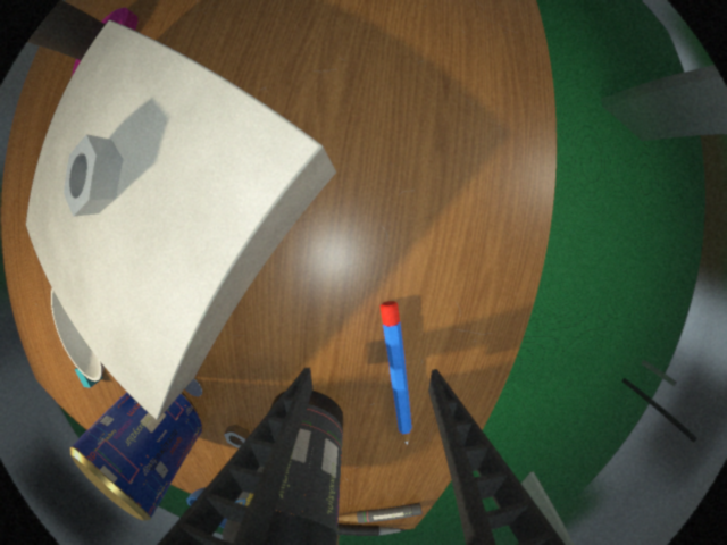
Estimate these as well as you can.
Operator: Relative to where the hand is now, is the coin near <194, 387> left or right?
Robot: left
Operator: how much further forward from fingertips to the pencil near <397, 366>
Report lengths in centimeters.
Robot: 1.4 centimeters
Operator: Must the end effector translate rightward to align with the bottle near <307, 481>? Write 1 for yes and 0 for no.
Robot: 0
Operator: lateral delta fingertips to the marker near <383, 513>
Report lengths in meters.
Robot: right: 0.017 meters
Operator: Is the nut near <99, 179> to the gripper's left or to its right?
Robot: left
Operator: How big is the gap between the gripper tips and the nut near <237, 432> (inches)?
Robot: 5.1 inches
